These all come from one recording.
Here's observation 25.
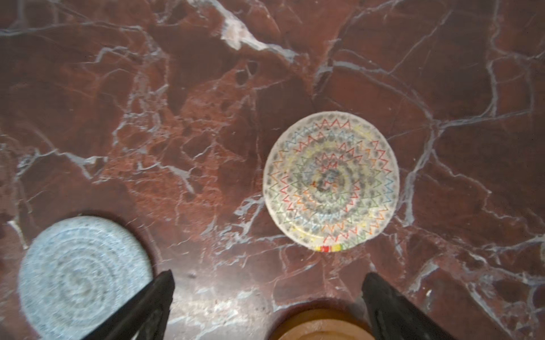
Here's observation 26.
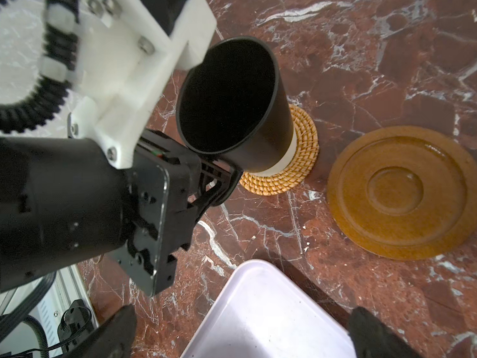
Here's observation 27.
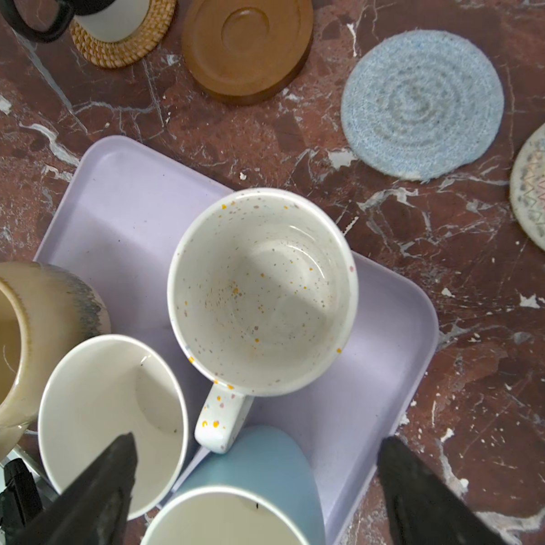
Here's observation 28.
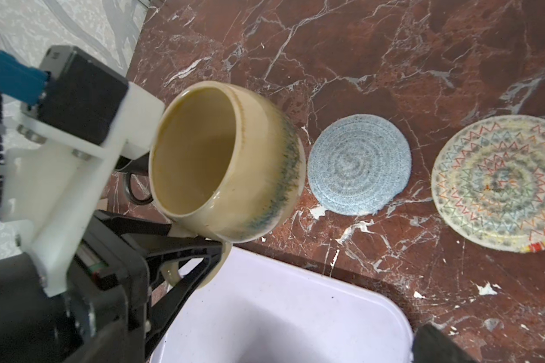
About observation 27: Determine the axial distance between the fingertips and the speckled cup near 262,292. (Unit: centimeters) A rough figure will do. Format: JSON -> {"estimate_cm": 14}
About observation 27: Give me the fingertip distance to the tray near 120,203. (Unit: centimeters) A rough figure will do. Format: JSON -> {"estimate_cm": 23}
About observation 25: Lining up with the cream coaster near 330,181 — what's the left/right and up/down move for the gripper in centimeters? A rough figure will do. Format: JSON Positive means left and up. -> {"left_cm": -5, "up_cm": 1}
